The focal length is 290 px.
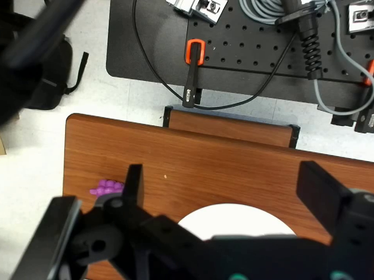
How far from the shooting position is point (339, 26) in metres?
0.396

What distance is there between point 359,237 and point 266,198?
0.393 meters

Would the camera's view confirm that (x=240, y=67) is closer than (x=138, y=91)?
Yes

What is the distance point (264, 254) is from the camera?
3.51 inches

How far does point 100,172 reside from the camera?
0.510 metres

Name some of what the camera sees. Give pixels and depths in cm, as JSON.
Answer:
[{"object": "toy", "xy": [106, 187], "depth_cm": 48.9}, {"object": "bowl", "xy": [234, 218], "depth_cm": 45.9}]

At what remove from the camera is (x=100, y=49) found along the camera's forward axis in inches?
44.91

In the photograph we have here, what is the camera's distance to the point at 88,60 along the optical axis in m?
1.159

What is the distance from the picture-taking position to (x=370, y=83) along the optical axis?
411 mm

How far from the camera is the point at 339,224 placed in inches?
3.78

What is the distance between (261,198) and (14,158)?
4.192ft

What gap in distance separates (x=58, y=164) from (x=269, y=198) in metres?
1.106

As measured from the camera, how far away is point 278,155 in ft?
1.477

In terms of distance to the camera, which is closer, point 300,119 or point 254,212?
point 254,212

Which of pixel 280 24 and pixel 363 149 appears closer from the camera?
pixel 280 24

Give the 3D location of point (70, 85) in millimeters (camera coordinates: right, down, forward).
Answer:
(-496, -230, 1197)

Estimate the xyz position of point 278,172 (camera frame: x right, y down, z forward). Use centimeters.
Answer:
(14.3, 5.1, 45.6)

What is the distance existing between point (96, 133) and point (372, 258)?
0.464 metres
